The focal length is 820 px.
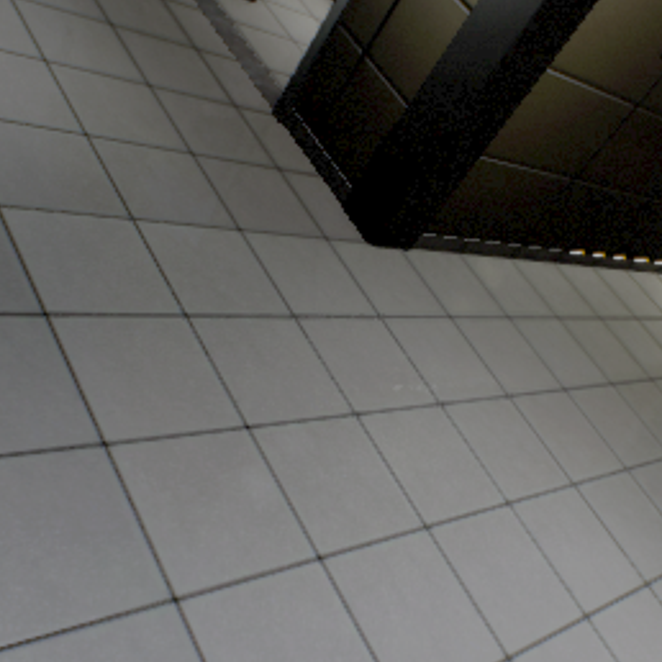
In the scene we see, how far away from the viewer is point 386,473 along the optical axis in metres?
2.89

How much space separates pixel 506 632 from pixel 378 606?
1.66 ft

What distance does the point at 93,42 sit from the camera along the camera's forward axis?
4027 millimetres

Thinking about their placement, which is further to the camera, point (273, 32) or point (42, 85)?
point (273, 32)

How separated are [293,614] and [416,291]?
205 centimetres

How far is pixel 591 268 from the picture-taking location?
219 inches

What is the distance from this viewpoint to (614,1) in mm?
3570

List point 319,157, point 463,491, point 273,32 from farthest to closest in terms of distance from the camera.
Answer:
point 273,32, point 319,157, point 463,491

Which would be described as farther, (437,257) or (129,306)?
(437,257)

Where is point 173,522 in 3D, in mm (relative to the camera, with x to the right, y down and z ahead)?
(-427, 529, 2276)

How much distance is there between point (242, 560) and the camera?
2300 millimetres

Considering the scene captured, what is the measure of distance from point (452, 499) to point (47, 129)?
2.11m

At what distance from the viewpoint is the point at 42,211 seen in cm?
294

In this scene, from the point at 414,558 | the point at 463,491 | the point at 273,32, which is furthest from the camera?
the point at 273,32

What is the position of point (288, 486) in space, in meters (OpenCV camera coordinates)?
(-0.13, 0.50, 2.60)

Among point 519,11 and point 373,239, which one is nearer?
point 519,11

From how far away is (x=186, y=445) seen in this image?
2.50 meters

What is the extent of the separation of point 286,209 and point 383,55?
0.90 m

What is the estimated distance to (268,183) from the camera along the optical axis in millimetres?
3953

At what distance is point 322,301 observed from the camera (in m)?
3.47

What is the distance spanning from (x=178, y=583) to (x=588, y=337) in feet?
10.7

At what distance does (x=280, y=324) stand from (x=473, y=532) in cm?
107

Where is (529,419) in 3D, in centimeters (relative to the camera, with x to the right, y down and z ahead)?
(92, 41, 368)
